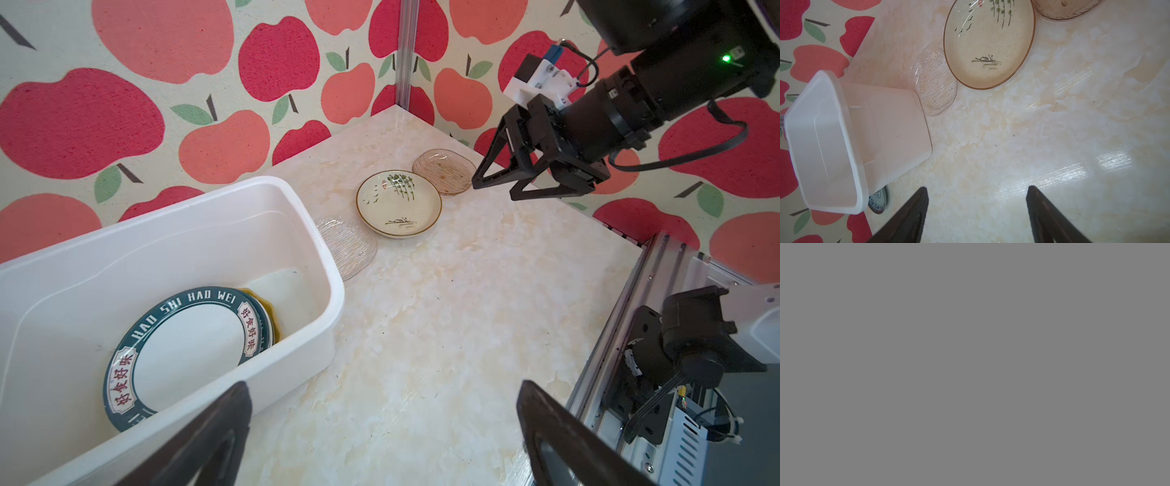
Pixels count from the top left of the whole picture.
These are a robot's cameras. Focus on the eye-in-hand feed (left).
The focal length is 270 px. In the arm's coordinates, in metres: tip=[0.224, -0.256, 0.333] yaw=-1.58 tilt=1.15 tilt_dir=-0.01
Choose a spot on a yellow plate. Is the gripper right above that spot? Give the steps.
Yellow plate: pixel (272, 319)
Spot straight below the gripper: (378, 452)
Error right in the image ≈ -0.159 m
Error up in the image ≈ 0.153 m
Image right, in the arm's axes = (cos(yaw), sin(yaw)) = (cos(-1.58), sin(-1.58)) = (-0.009, -1.000)
Image up, in the arm's axes = (-sin(yaw), cos(yaw)) = (1.000, -0.009)
Move = error right * image right + error up * image up = -0.159 * (-0.009, -1.000) + 0.153 * (1.000, -0.009) = (0.154, 0.158) m
Goal = tip + move = (0.224, -0.256) + (0.154, 0.158) = (0.378, -0.098) m
Distance to move = sqrt(0.154^2 + 0.158^2) = 0.221 m
Lined up (within 0.02 m)? 0.221 >= 0.02, so no
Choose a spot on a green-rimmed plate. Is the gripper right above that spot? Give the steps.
Green-rimmed plate: pixel (184, 348)
Spot straight below the gripper: (378, 452)
Error right in the image ≈ -0.261 m
Error up in the image ≈ 0.105 m
Image right, in the arm's axes = (cos(yaw), sin(yaw)) = (cos(-1.58), sin(-1.58)) = (-0.009, -1.000)
Image up, in the arm's axes = (-sin(yaw), cos(yaw)) = (1.000, -0.009)
Move = error right * image right + error up * image up = -0.261 * (-0.009, -1.000) + 0.105 * (1.000, -0.009) = (0.107, 0.260) m
Goal = tip + move = (0.224, -0.256) + (0.107, 0.260) = (0.331, 0.004) m
Distance to move = sqrt(0.107^2 + 0.260^2) = 0.281 m
Lined up (within 0.02 m)? 0.281 >= 0.02, so no
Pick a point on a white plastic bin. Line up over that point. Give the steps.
White plastic bin: pixel (127, 252)
Spot straight below the gripper: (378, 452)
Error right in the image ≈ -0.309 m
Error up in the image ≈ 0.178 m
Image right, in the arm's axes = (cos(yaw), sin(yaw)) = (cos(-1.58), sin(-1.58)) = (-0.009, -1.000)
Image up, in the arm's axes = (-sin(yaw), cos(yaw)) = (1.000, -0.009)
Move = error right * image right + error up * image up = -0.309 * (-0.009, -1.000) + 0.178 * (1.000, -0.009) = (0.181, 0.307) m
Goal = tip + move = (0.224, -0.256) + (0.181, 0.307) = (0.405, 0.051) m
Distance to move = sqrt(0.181^2 + 0.307^2) = 0.356 m
Lined up already (within 0.02 m)? 0.356 >= 0.02, so no
